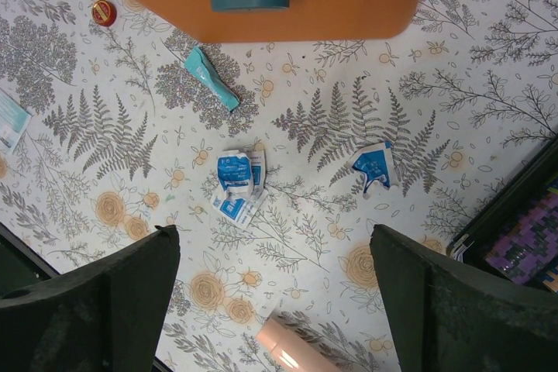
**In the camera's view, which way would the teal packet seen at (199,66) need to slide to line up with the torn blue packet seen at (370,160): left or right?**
right

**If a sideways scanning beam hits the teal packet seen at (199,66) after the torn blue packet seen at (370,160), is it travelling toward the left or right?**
left

